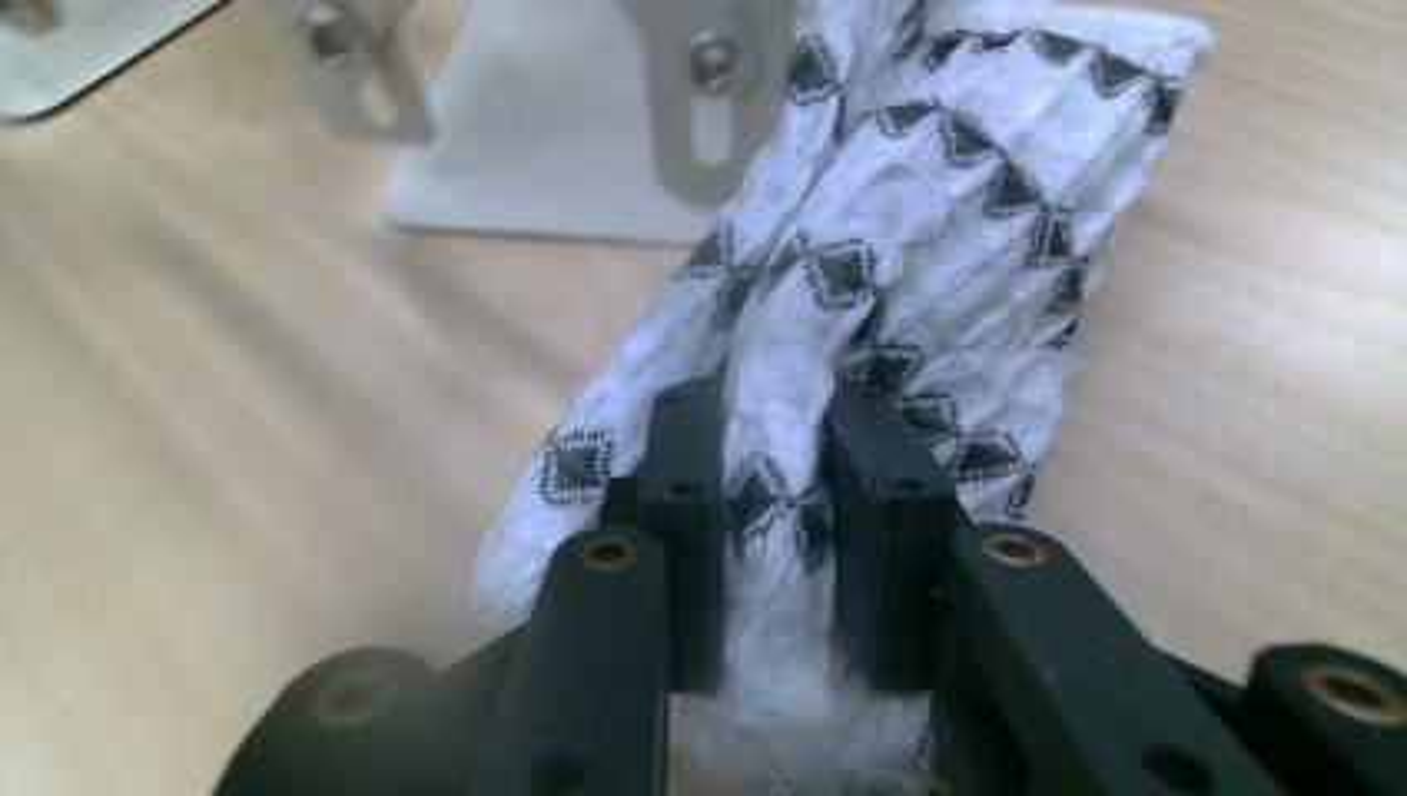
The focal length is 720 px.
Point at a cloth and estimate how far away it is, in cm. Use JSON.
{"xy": [897, 263], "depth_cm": 8.8}
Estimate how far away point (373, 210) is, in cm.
15.9
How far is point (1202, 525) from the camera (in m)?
0.12
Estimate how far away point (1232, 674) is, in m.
0.11
